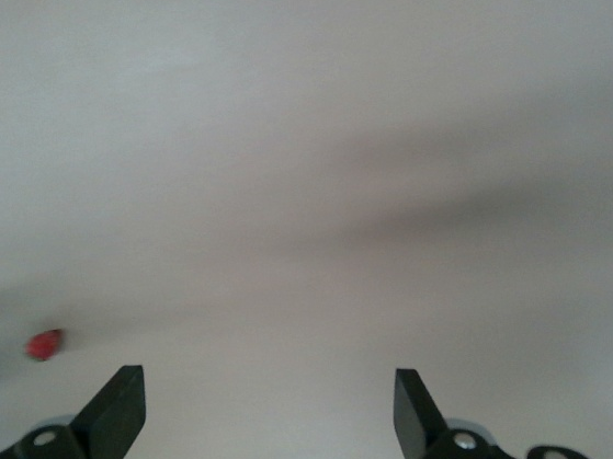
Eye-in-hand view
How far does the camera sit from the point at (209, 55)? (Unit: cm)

Maybe 37.9 centimetres.

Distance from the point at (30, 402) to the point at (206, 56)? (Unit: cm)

About 47.4 centimetres.

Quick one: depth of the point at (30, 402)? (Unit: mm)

About 524 millimetres.

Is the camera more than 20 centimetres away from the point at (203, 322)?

yes

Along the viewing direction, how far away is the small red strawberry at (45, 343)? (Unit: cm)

Estimated at 46.6 centimetres.

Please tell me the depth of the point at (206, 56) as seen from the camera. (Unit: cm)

Estimated at 38.0 centimetres.

